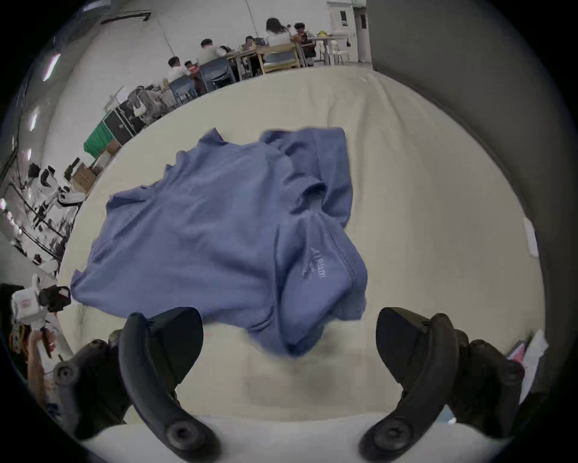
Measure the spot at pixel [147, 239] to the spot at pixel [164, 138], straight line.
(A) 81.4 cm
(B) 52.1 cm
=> B
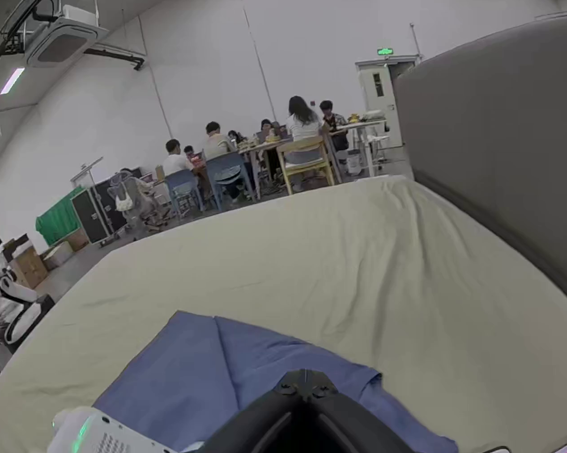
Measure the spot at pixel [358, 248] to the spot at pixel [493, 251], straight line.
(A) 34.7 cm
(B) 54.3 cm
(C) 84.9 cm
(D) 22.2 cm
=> A
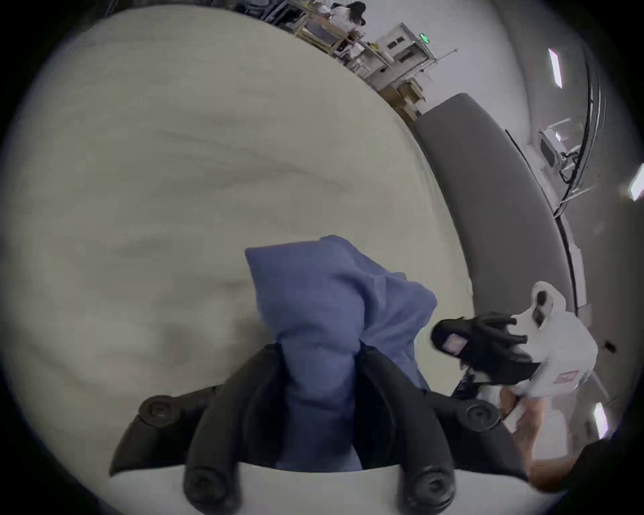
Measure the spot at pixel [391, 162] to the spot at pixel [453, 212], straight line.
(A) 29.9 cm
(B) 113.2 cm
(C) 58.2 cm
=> C
